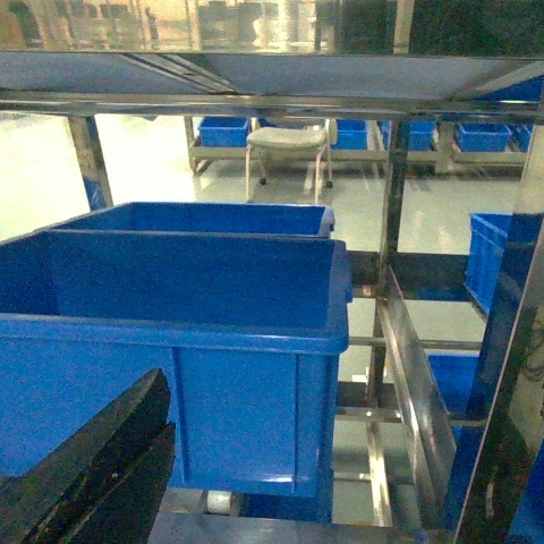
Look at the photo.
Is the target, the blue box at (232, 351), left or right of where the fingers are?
left
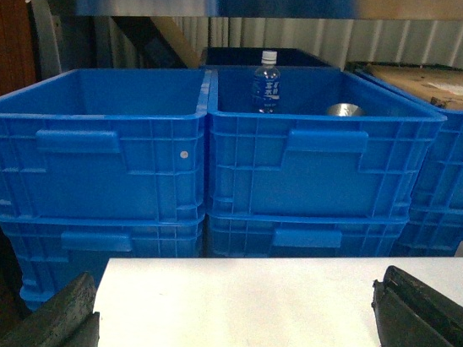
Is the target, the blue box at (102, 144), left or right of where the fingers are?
left
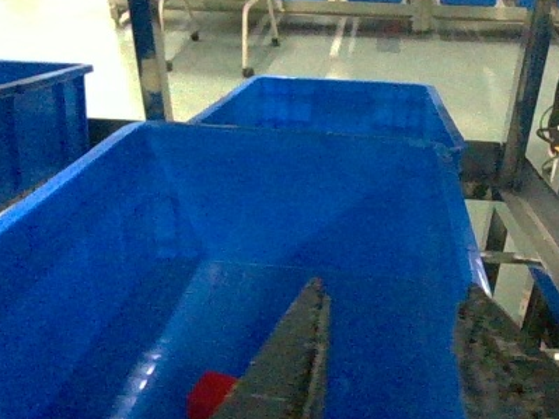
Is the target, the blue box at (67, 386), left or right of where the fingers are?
left
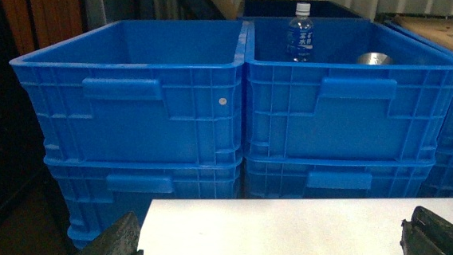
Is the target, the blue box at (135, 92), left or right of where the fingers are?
left
